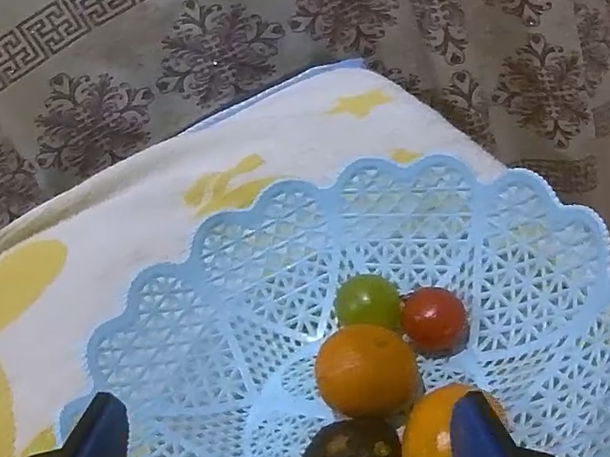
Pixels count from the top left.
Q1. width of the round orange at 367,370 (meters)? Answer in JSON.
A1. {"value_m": 0.038}

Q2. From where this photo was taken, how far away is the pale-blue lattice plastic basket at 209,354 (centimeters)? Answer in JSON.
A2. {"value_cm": 25.2}

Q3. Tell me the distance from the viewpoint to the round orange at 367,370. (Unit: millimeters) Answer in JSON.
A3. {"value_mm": 192}

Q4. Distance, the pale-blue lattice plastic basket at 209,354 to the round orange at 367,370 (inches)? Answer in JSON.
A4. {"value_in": 3.5}

